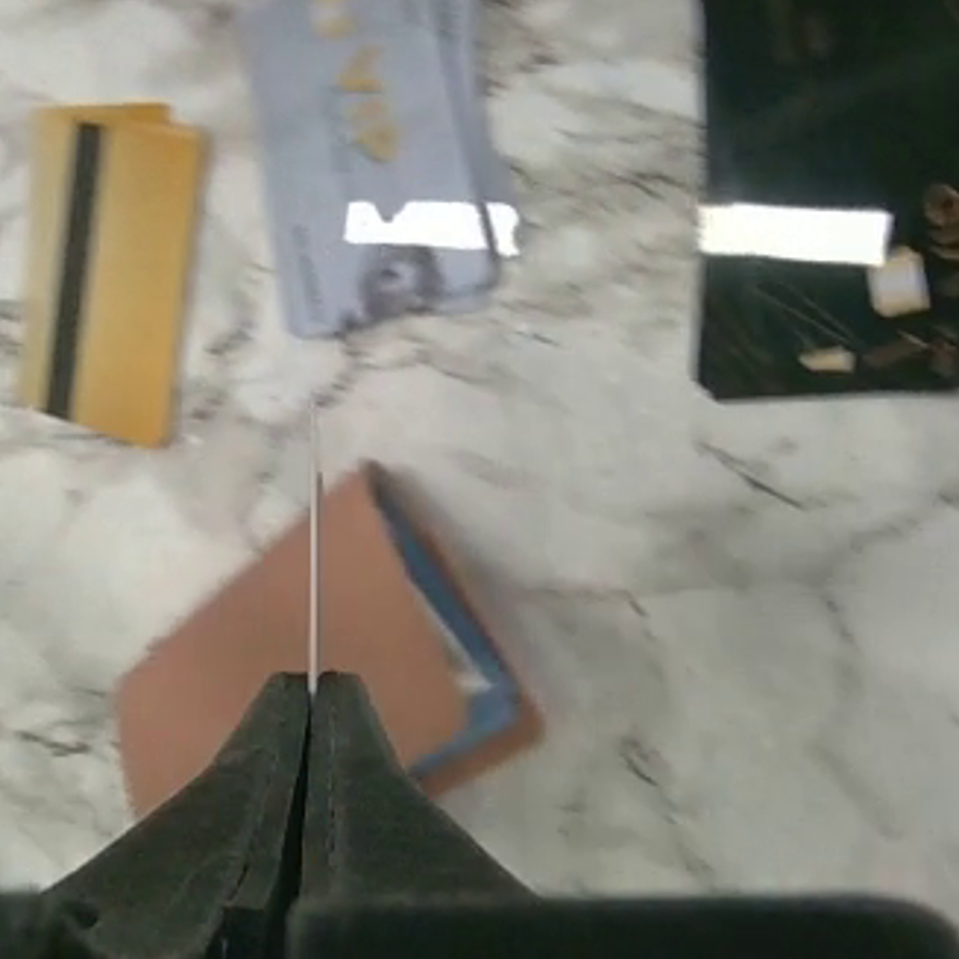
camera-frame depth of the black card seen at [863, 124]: 9 inches
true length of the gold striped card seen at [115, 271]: 4 inches
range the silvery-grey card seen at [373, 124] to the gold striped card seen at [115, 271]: 4 inches
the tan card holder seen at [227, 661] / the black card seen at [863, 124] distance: 7 inches
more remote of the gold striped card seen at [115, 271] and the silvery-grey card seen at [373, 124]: the gold striped card
